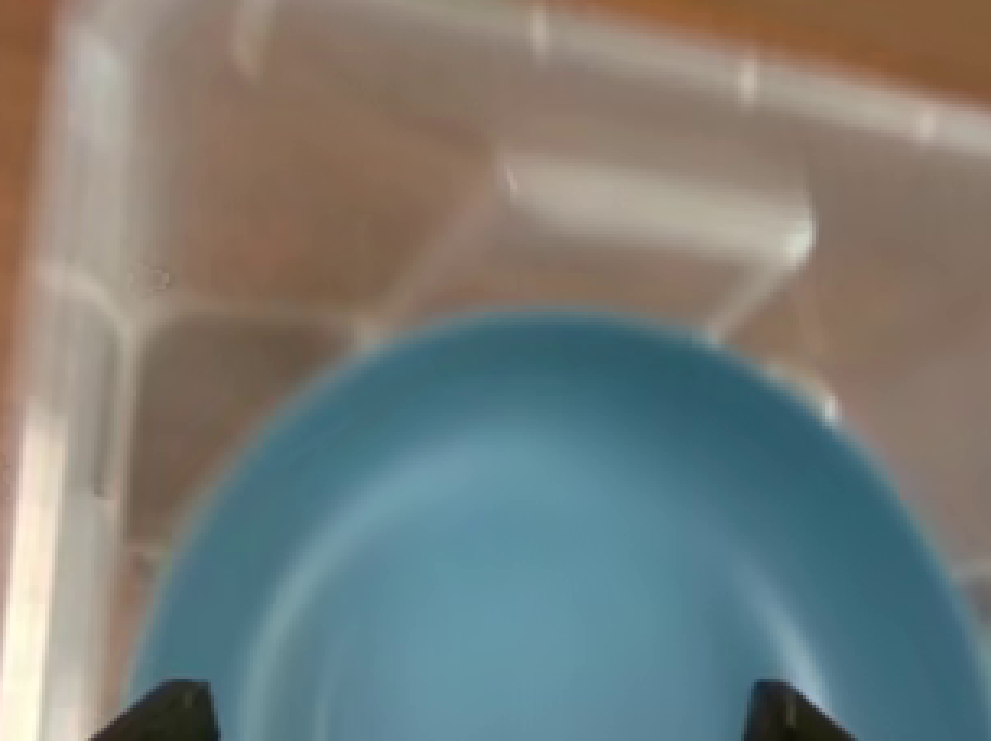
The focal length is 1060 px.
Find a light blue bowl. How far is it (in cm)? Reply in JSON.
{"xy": [544, 534], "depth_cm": 28.4}
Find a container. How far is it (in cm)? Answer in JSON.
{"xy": [372, 147], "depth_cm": 24.0}
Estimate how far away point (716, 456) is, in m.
0.28
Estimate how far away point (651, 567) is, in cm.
29.0
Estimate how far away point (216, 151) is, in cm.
23.8
